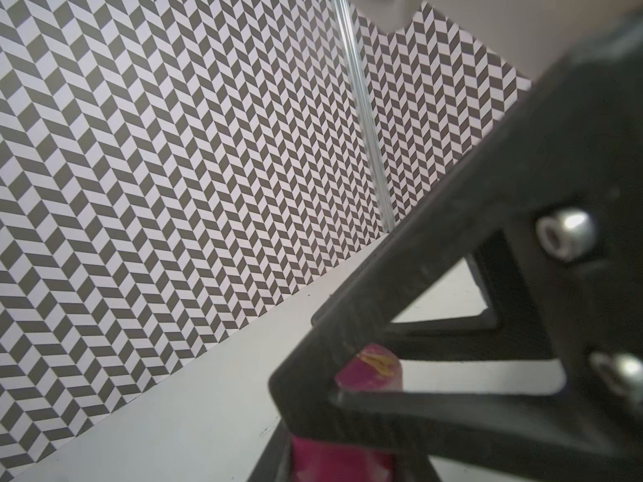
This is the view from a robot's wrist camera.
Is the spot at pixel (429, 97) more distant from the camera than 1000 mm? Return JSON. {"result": false}
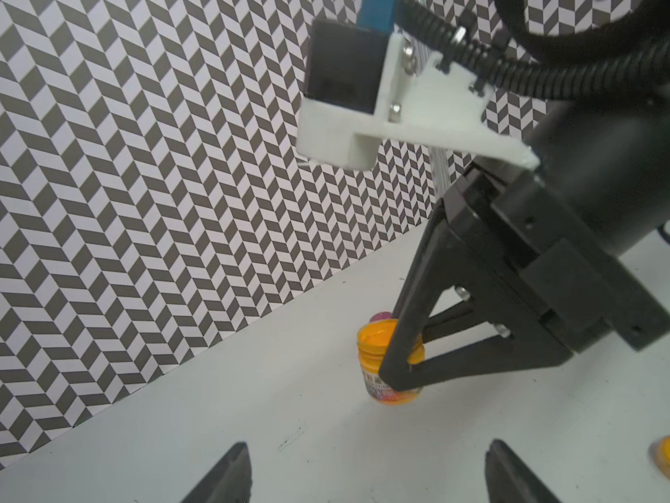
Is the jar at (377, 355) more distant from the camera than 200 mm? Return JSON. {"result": false}
